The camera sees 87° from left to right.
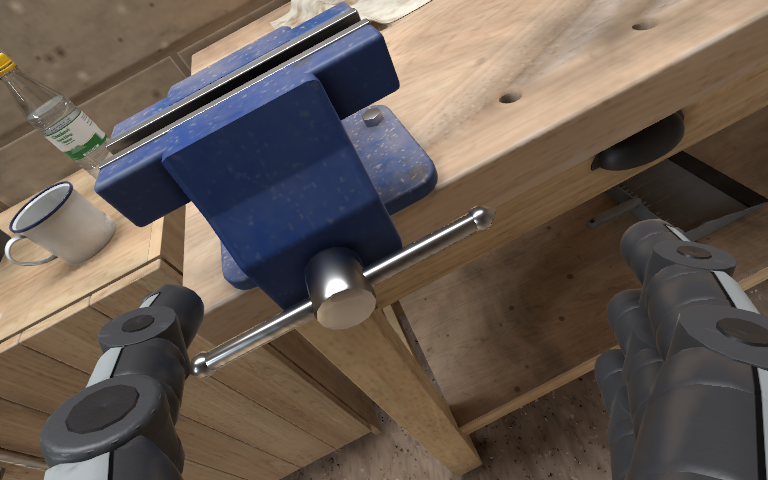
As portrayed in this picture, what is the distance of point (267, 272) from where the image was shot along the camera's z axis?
195 mm

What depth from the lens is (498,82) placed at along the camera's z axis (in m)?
0.338

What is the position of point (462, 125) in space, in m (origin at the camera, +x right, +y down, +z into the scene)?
(0.062, -0.090, 0.319)

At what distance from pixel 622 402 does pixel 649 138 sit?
35.3 cm

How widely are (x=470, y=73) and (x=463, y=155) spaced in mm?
112

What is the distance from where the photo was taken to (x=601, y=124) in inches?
11.67

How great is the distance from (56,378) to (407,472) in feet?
2.526

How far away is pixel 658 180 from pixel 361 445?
0.999 meters

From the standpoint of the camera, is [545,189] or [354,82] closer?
[354,82]

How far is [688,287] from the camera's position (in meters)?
0.080

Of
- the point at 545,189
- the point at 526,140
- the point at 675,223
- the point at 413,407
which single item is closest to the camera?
the point at 526,140

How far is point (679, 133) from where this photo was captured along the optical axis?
386 mm

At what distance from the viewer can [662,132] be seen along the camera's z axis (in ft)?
1.245

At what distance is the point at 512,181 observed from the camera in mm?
304

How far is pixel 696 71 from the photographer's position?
0.963 ft

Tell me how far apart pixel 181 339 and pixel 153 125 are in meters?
0.132

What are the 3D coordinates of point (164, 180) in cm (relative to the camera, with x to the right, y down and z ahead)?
(-9.8, -2.7, 18.1)

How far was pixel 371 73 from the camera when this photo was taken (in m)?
0.180

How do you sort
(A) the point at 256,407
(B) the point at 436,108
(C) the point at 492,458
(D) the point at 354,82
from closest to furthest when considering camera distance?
(D) the point at 354,82, (B) the point at 436,108, (A) the point at 256,407, (C) the point at 492,458

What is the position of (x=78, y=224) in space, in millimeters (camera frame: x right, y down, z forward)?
(-399, -20, 527)

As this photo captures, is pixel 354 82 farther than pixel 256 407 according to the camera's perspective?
No

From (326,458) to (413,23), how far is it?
3.460ft

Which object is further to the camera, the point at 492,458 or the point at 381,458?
the point at 381,458
